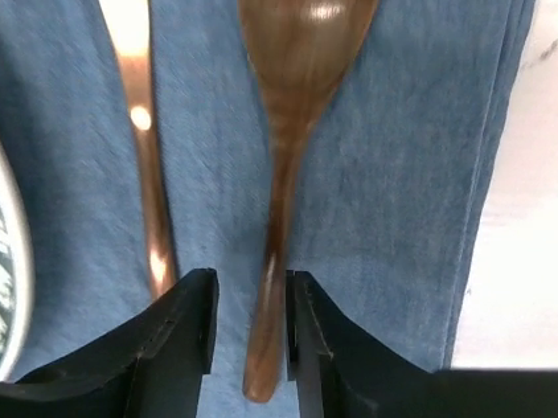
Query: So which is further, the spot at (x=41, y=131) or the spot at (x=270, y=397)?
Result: The spot at (x=270, y=397) is deeper.
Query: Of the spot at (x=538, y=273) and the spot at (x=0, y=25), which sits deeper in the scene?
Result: The spot at (x=538, y=273) is the more distant one.
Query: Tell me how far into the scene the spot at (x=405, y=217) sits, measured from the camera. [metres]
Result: Its depth is about 0.152 metres.
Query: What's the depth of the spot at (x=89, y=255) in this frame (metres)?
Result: Approximately 0.162 metres.
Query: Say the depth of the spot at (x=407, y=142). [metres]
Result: Looks like 0.142 metres.
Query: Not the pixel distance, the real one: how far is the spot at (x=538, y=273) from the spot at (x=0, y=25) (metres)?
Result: Roughly 0.169 metres in a straight line.
